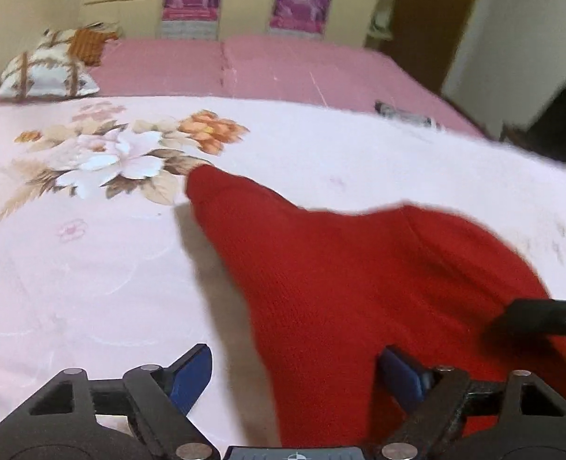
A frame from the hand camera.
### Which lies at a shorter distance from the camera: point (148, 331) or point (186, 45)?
Point (148, 331)

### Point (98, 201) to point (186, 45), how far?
1615 millimeters

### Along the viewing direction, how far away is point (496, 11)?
2351 millimeters

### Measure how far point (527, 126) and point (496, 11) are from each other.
1196 millimeters

